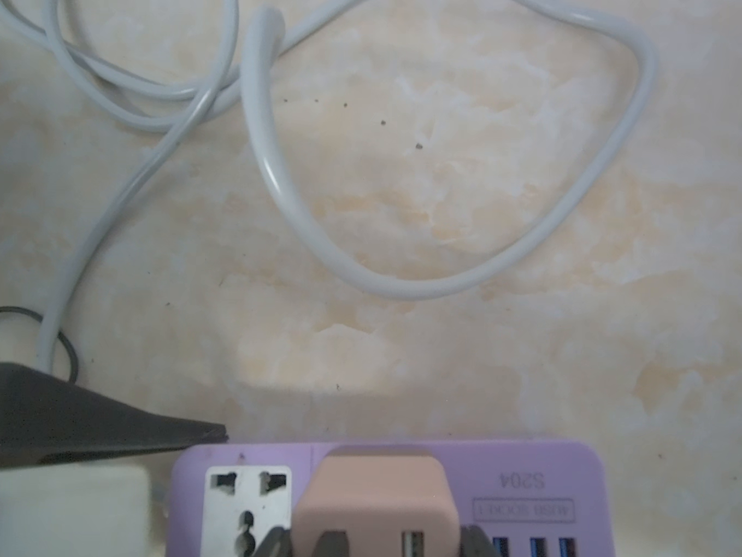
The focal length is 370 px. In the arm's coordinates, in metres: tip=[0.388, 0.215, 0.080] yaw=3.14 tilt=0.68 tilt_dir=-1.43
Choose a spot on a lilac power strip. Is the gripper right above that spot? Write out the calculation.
Lilac power strip: at (536, 473)
Spot straight below the gripper: (377, 526)
Error right in the image ~ 0.048 m
Error up in the image ~ 0.009 m
Image right, in the arm's axes = (cos(yaw), sin(yaw)) = (cos(3.14), sin(3.14)) = (-1.000, 0.002)
Image up, in the arm's axes = (-sin(yaw), cos(yaw)) = (-0.002, -1.000)
Move = error right * image right + error up * image up = 0.048 * (-1.000, 0.002) + 0.009 * (-0.002, -1.000) = (-0.048, -0.009) m
New position = tip + move = (0.388, 0.215) + (-0.048, -0.009) = (0.340, 0.206) m
Length of the move = sqrt((-0.048)**2 + (-0.009)**2) = 0.049 m
Lined up (within 0.02 m)? 0.049 >= 0.02, so no
